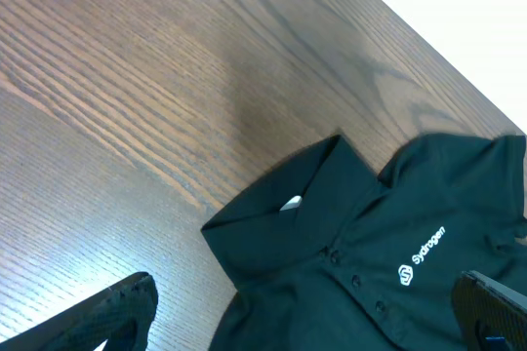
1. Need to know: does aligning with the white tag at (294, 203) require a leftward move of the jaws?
yes
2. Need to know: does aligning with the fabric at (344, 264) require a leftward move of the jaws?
no
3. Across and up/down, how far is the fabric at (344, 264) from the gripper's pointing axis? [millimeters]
The in-plane displacement from the gripper axis to the fabric at (344, 264) amounts to 43 mm right and 176 mm down.
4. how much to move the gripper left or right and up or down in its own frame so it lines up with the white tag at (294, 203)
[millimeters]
The in-plane displacement from the gripper axis to the white tag at (294, 203) amounts to 13 mm left and 109 mm down.
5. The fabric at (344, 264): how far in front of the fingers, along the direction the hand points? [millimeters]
The approach-axis offset between the TCP and the fabric at (344, 264) is 208 mm.
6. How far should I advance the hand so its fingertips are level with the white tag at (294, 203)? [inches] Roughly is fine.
The white tag at (294, 203) lies ahead of the gripper tips, along the gripper axis, by 9 in.
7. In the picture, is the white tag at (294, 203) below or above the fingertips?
The white tag at (294, 203) appears above the fingertips in the picture.
